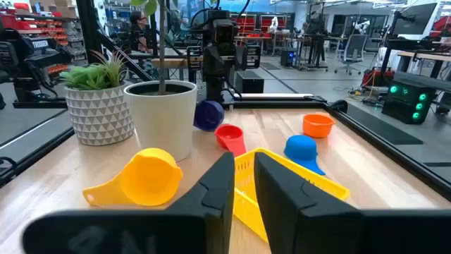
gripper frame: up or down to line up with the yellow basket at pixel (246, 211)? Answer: It's down.
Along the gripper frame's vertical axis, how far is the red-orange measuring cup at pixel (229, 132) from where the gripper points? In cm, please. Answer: The gripper should go 14.2 cm down.
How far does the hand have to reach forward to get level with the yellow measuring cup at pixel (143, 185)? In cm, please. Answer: About 18.5 cm along the axis.
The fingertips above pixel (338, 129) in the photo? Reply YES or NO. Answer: NO.
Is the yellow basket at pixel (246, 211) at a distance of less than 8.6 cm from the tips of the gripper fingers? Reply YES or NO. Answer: NO.
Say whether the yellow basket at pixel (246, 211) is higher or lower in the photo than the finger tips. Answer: In the photo, the yellow basket at pixel (246, 211) appears lower than the finger tips.
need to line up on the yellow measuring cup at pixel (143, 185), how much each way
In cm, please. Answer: Shift it 13.2 cm left and 14.3 cm down.
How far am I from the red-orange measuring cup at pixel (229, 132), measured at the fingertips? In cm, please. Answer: roughly 41.3 cm
